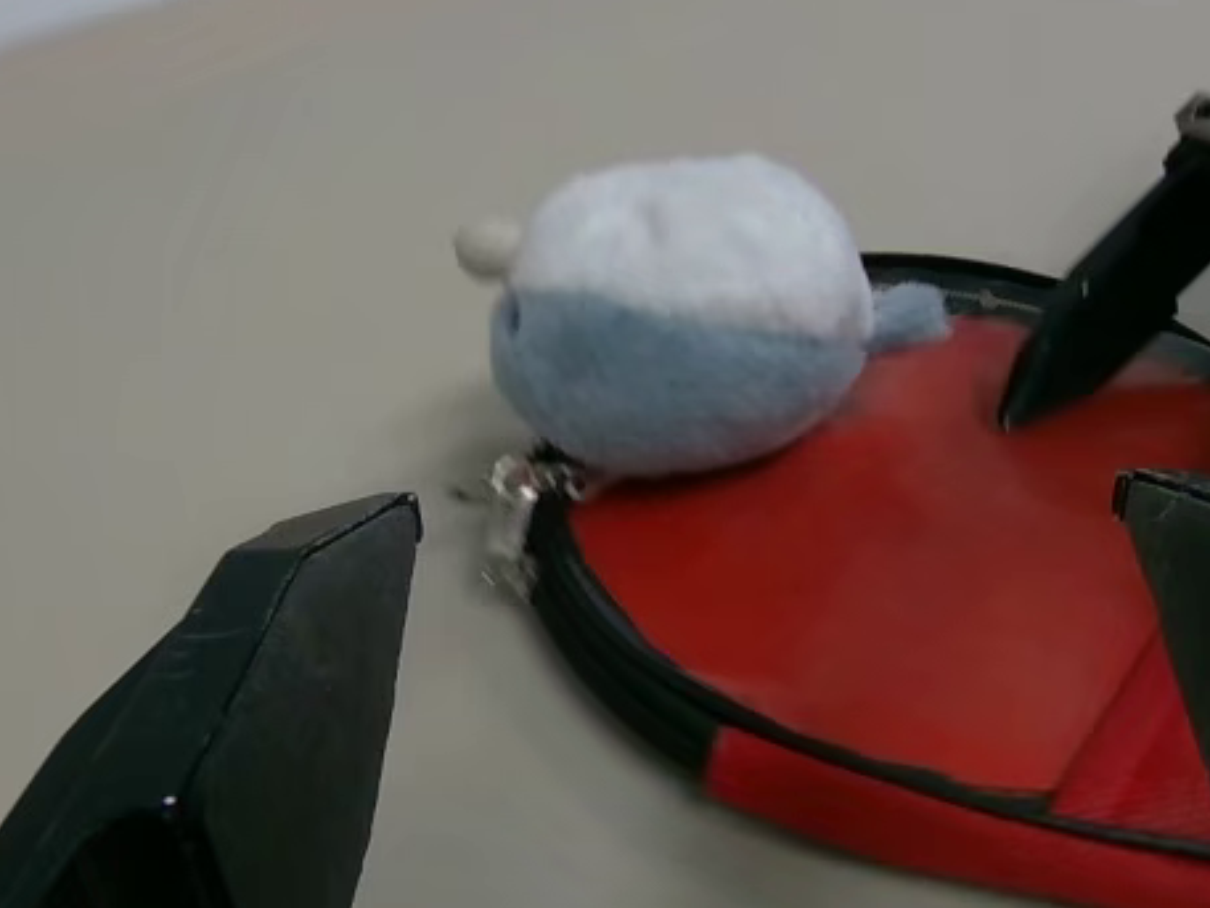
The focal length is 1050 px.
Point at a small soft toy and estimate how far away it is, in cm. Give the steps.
Pixel: (689, 313)
Opposite edges: (493, 371), (860, 257)
Size in the image = √((860 - 493)² + (371 - 257)²) = 384 px
Actual size ≈ 7.7 cm
Depth = focal length × actual size / size in the image = 1050 × 7.7 / 384 = 21.1 cm
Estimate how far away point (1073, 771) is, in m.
0.163
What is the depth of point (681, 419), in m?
0.206
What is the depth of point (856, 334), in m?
0.213
